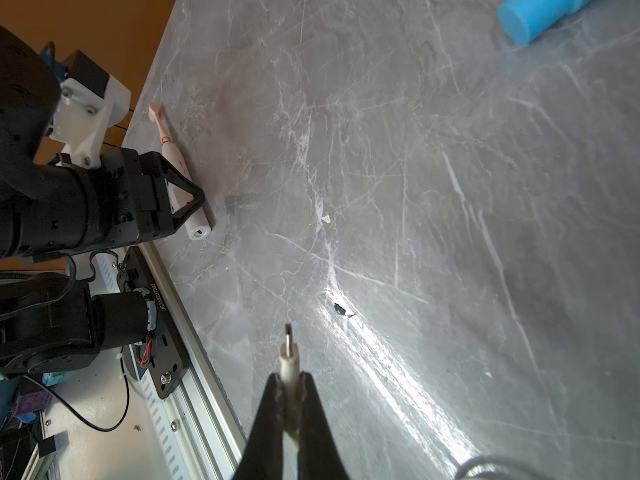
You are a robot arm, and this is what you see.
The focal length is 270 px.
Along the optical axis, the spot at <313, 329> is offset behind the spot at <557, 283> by 6.9 cm.
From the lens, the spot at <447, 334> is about 17.6 cm away.
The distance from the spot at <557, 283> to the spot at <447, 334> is 5.9 cm.
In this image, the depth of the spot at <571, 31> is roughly 15.6 cm.
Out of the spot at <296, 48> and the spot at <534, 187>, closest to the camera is the spot at <534, 187>.
